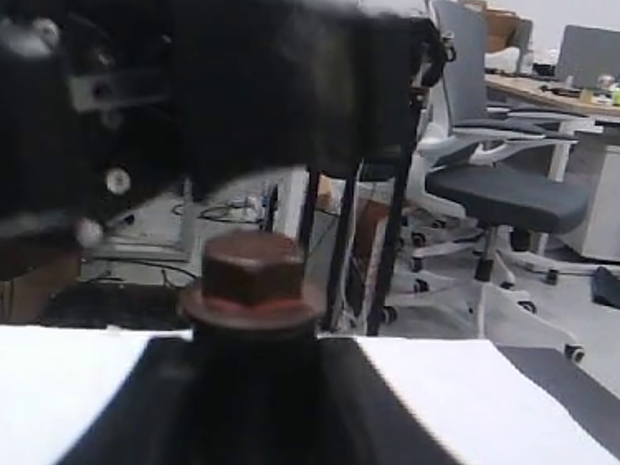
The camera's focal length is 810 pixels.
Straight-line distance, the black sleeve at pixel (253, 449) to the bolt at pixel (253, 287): 0.02 metres.
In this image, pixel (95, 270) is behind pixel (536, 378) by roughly 2.18 metres.
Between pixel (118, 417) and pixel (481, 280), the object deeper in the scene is pixel (481, 280).
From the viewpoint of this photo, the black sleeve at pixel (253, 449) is 0.11 metres away.
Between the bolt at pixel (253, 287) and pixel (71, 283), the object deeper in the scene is pixel (71, 283).
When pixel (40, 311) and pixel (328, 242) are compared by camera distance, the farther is pixel (328, 242).
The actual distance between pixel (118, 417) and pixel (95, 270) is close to 2.95 metres.
